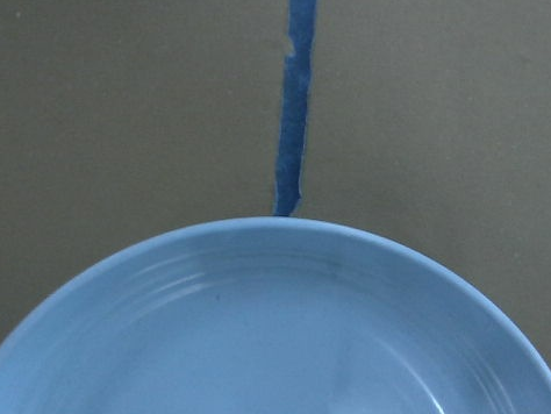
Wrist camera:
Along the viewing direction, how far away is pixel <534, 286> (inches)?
7.4 in
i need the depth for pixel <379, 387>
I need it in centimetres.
18.1 cm
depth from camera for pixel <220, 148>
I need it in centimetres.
18.2 cm
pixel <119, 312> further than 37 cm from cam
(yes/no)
No
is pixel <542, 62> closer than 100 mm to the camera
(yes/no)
No
